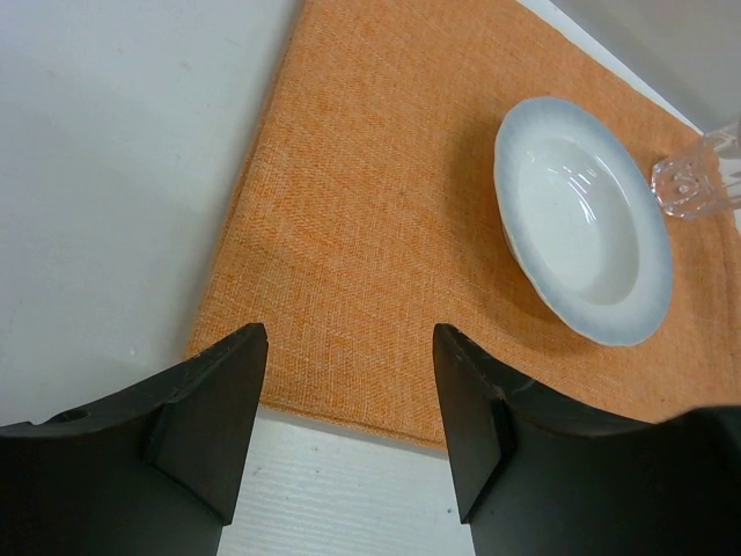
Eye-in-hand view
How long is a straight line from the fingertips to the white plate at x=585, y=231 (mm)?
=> 271 millimeters
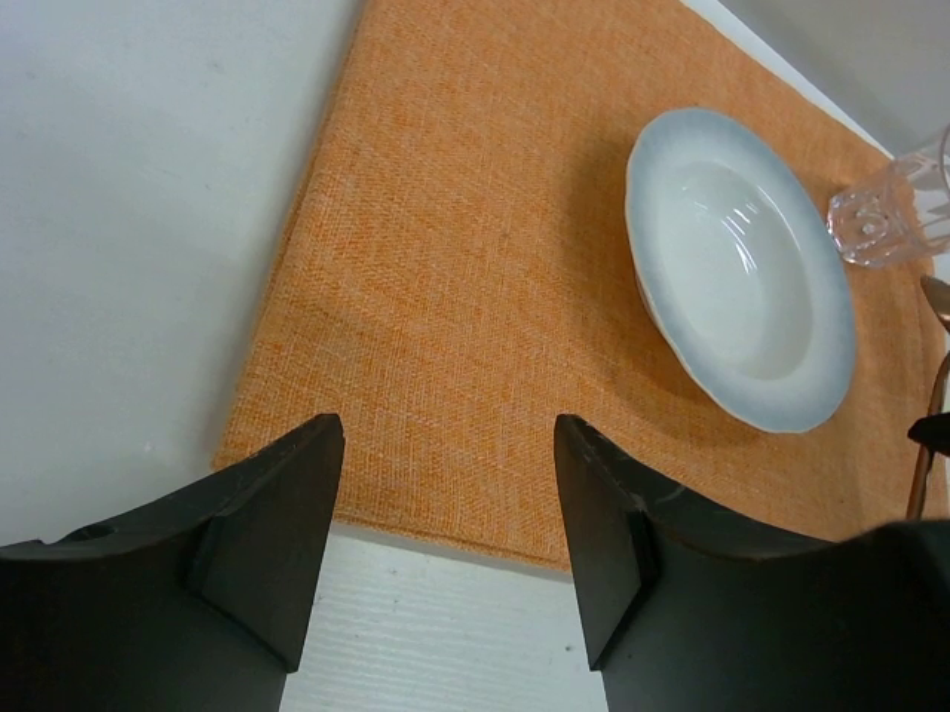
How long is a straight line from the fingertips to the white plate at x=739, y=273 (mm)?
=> 266 millimeters
